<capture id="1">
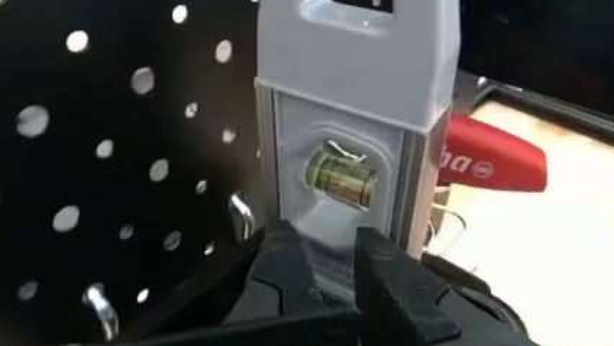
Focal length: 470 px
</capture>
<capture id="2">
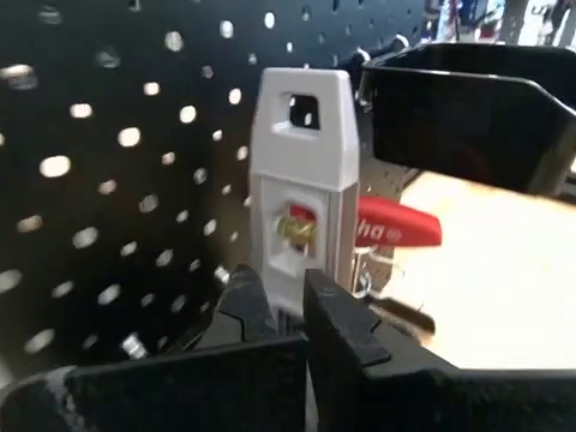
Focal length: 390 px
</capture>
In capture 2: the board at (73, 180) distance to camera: 11.5 cm.
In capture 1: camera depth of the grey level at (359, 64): 9.8 cm.
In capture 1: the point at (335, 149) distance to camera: 11.1 cm.
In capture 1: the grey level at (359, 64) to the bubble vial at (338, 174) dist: 2.7 cm.
